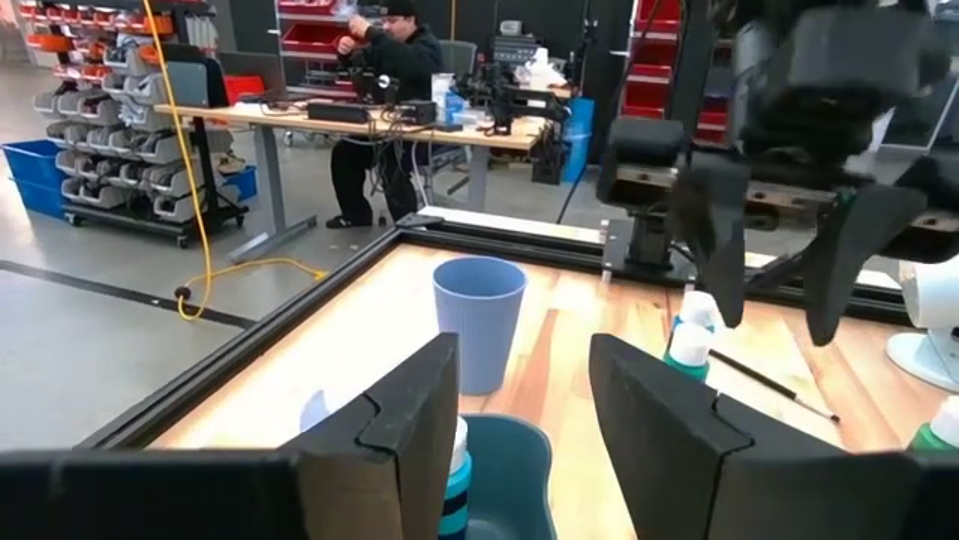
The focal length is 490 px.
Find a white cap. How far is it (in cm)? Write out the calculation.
Location: (691, 345)
Edge pixels: (672, 340), (708, 349)
Apparent size = sqrt((708 - 672)^2 + (349 - 340)^2) = 37 px
True size: about 2.6 cm
Depth = focal length * true size / apparent size = 490 * 2.6 / 37 = 34.4 cm
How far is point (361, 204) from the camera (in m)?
2.95
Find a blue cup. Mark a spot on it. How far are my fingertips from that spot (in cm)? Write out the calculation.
Where the fingertips would meet: at (528, 359), depth: about 11.0 cm
Blue cup: at (477, 282), depth: about 44.2 cm
Forward = object depth - fingertip depth = 44.2 - 11.0 = 33.2 cm
Right of the fingertips: about -1.6 cm
Down from the fingertips: about -1.1 cm
Distance = sqrt(forward^2 + right^2 + down^2) = sqrt(33.2^2 + (-1.6)^2 + (-1.1)^2) = 33.3 cm
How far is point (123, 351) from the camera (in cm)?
186.0
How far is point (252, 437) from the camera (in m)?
0.37
